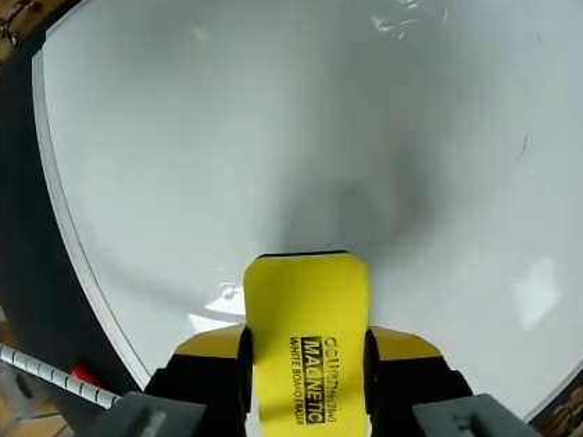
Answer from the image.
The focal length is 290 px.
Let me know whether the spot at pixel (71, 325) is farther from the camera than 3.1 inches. Yes
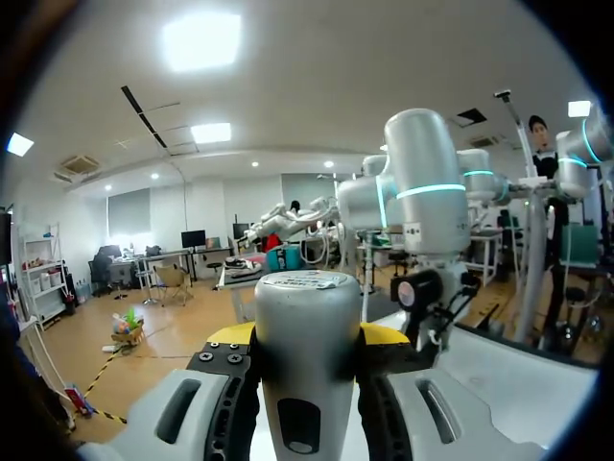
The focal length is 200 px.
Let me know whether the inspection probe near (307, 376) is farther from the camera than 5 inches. No
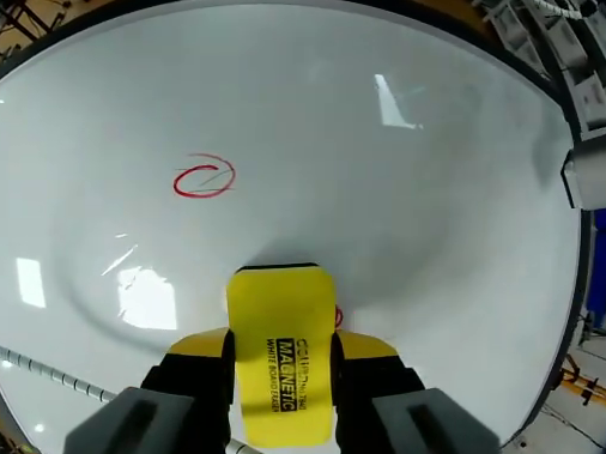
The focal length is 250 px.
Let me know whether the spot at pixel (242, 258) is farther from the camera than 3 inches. Yes
